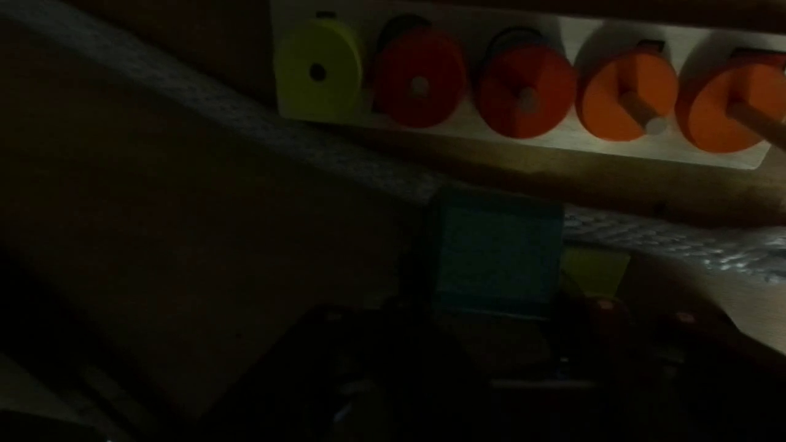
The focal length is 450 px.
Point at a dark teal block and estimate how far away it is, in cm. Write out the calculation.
Pixel: (495, 231)
Endpoints: (427, 245), (559, 260)
Size in the image = √((559 - 427)² + (260 - 245)²) = 133 px
Actual size ≈ 4.2 cm
Depth = focal length × actual size / size in the image = 450 × 4.2 / 133 = 14.2 cm
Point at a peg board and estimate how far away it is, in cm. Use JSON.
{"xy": [593, 38], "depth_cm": 17.4}
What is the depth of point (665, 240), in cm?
21.4
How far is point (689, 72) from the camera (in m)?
0.17
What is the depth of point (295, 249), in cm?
26.4
